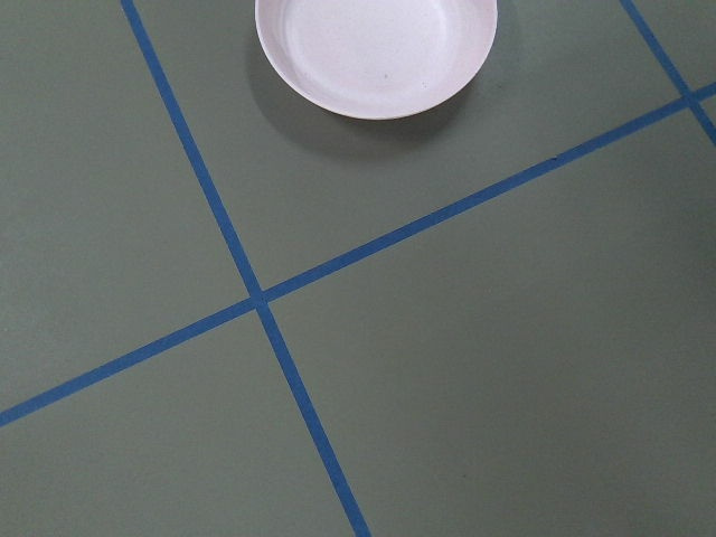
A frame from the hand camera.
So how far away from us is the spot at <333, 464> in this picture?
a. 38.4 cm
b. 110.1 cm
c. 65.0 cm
a.
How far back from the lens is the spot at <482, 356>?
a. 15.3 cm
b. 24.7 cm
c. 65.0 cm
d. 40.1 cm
d.
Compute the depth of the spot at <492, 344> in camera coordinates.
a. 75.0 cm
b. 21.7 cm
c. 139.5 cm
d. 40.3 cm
d.
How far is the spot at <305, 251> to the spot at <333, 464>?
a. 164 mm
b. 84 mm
a.
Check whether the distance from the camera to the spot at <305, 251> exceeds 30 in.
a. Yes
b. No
b.
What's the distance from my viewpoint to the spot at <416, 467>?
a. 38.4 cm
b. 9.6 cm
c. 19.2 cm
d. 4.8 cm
a.
